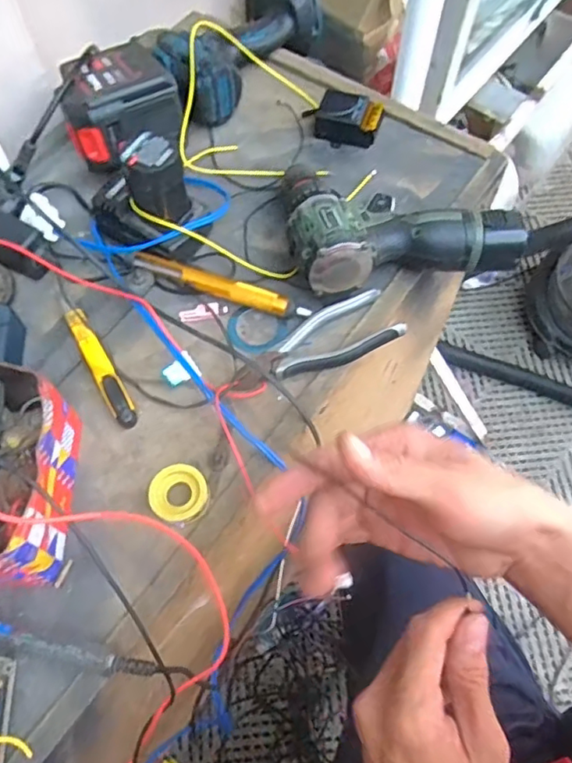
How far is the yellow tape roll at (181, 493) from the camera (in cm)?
47.7
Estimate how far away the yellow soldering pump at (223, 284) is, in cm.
54.4
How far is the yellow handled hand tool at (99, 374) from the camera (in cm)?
52.0
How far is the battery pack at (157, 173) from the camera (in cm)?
52.9
